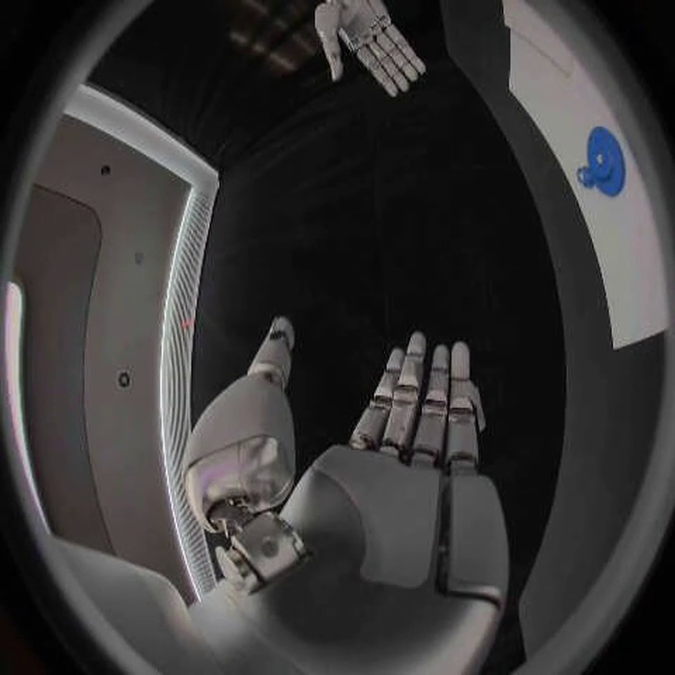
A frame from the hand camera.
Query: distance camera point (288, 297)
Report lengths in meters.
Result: 0.824
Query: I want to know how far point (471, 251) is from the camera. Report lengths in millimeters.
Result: 517
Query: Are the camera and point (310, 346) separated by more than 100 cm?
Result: no
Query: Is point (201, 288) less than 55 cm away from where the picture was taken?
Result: no
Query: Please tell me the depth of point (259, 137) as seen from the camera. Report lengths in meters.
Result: 1.056
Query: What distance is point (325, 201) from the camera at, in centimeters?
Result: 76.8
